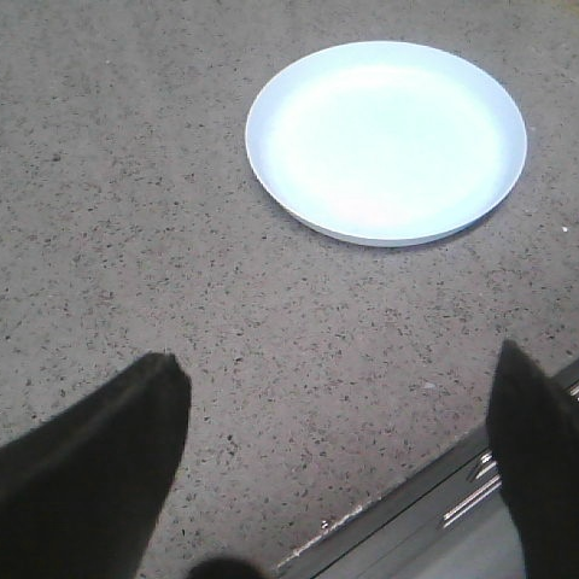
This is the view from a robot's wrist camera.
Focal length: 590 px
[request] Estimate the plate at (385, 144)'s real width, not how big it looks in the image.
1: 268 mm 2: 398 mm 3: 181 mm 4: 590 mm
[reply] 3
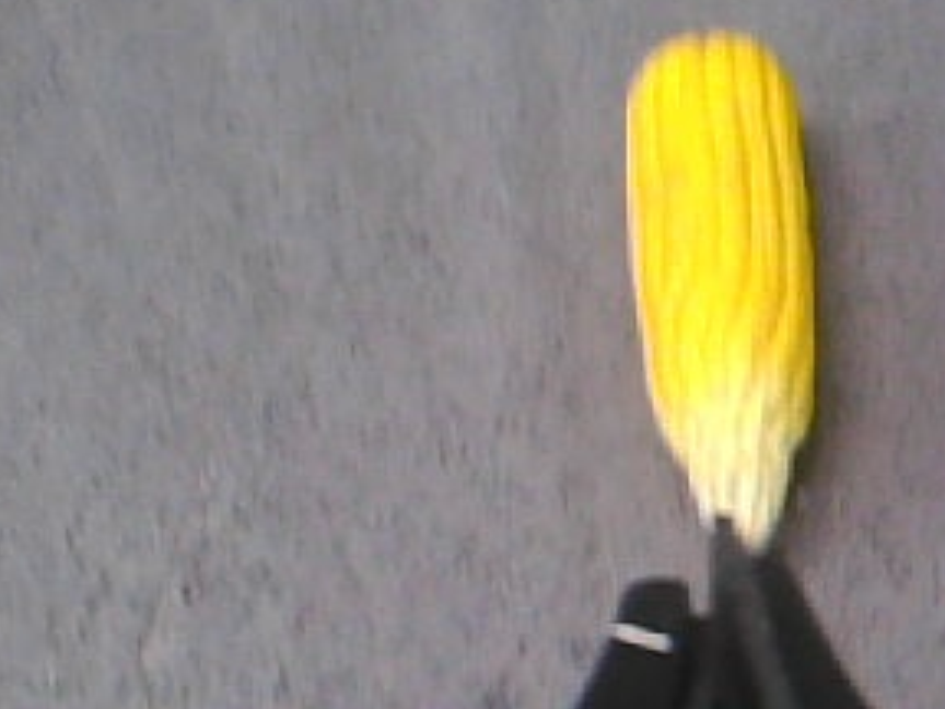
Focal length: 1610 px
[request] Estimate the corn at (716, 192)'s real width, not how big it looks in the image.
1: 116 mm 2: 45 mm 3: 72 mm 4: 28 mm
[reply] 2
